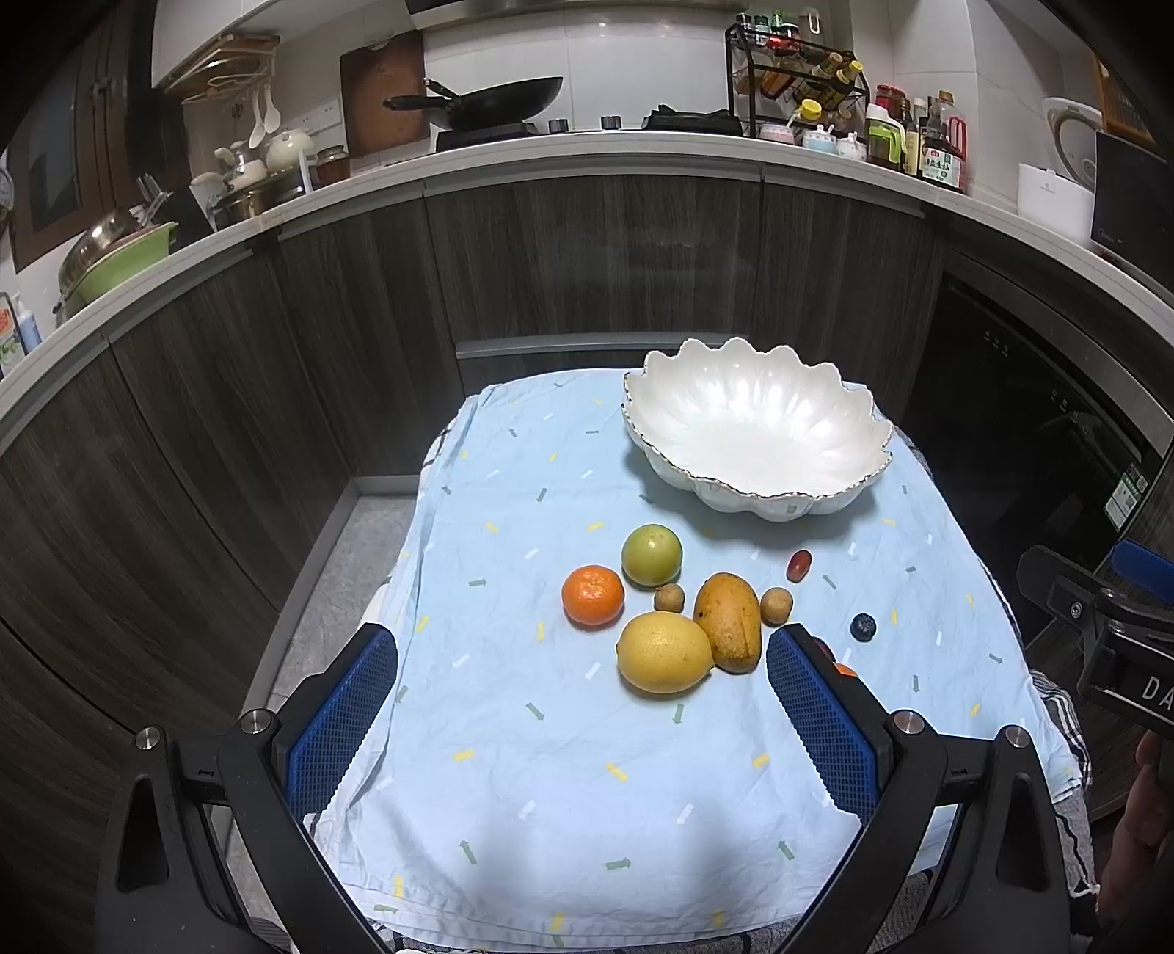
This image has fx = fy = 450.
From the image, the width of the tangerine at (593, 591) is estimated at 2 in.
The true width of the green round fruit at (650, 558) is 2 in.
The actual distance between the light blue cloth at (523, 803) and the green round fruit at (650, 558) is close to 8 in.
